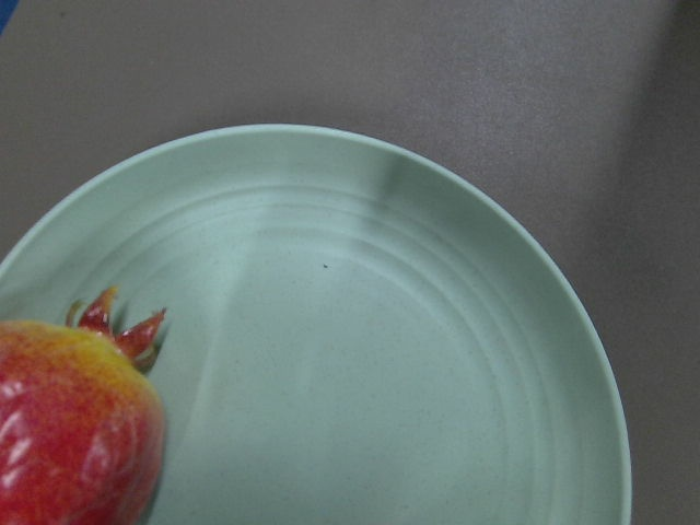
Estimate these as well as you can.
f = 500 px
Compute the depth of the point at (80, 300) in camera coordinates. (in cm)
Around 18.8 cm.
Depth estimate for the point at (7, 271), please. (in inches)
Around 6.7 in.
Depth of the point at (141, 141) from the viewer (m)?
Around 0.224 m.
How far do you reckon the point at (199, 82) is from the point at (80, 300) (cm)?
Around 10.7 cm.
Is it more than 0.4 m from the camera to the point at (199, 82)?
No.
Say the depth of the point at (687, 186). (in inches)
Around 8.2 in.
